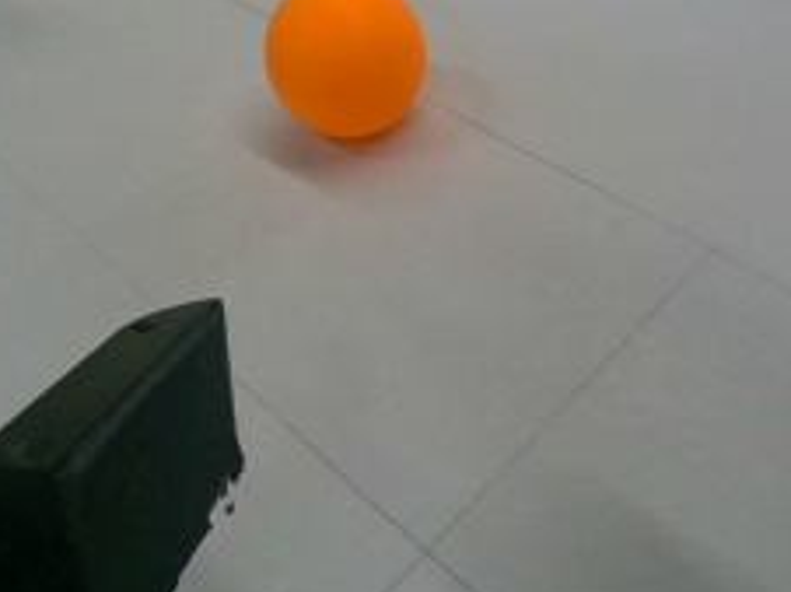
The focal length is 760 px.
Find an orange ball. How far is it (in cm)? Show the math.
Position in the image: (344, 43)
Opposite edges: (267, 56), (425, 56)
Span in pixels = 425 - 267 = 158 px
True span ≈ 3.8 cm
Depth = focal length * true span / span in pixels = 760 * 3.8 / 158 = 18.3 cm
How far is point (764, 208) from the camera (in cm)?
17.9
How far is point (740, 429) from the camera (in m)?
0.144
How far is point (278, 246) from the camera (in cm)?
18.0
